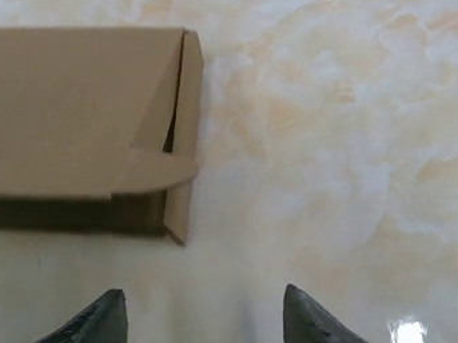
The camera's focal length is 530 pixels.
Is the box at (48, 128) leftwards compared to the claw?
Answer:
Yep
How far does the hand need to go straight ahead to be even with the box (inches)?
Answer:
I'd say 2.0 in.
